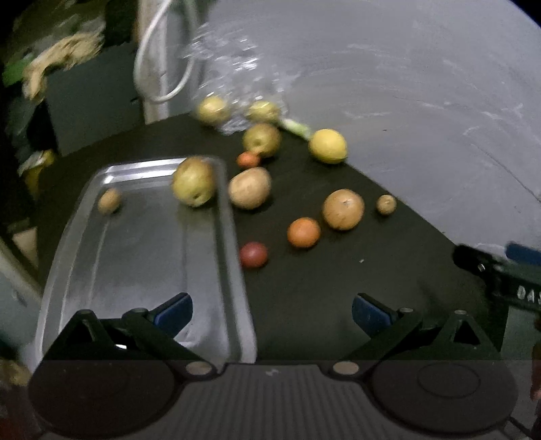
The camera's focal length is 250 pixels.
Operator: Sweeping your gaze down the frame from its upper edge, which would you notice first, the lemon or the red fruit at (254,254)?
Robot: the lemon
Operator: If the yellow-green fruit at (194,180) were shoved sideways into the lemon, which side of the yellow-green fruit at (194,180) would take the hit, left or right, as the camera sees it?
Robot: right
Operator: In a left-right mirrored copy of the photo, which side of the yellow-green fruit at (194,180) is the lemon on, left or right?
Robot: left
Operator: A guess about which side of the small orange fruit at (248,158) the big tan fruit at (343,209) is on turned out incorrect. Which side was guessed, right or left?
Robot: left
Operator: In standard image pixel coordinates, would the check x(the big tan fruit at (343,209)) < x(the pear) pass?
Robot: no
Operator: If the length of the yellow-green fruit at (194,180) is found by multiplying the length of the red fruit at (254,254) by some factor, would a factor smaller than 1 be wrong?
Robot: yes
